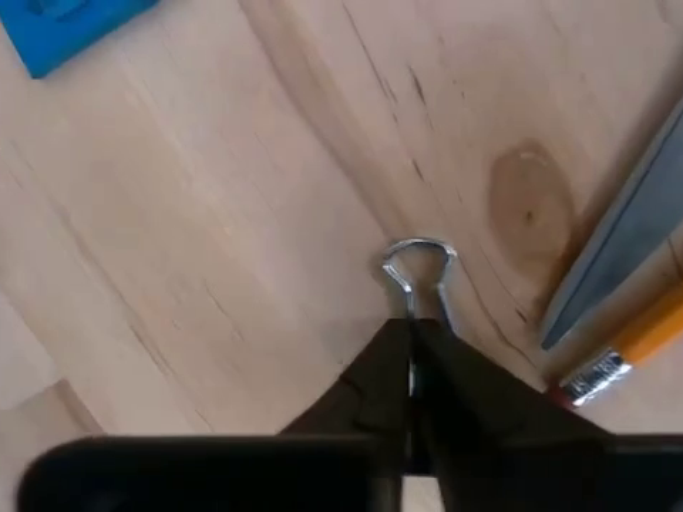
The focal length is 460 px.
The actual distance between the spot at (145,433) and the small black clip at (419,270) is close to 8.5 centimeters.
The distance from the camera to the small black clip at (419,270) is 7.9 centimeters.
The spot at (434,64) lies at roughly 6.7 centimeters from the camera.
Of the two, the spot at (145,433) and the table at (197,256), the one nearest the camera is the table at (197,256).
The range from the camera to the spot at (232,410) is 10.6 centimeters.
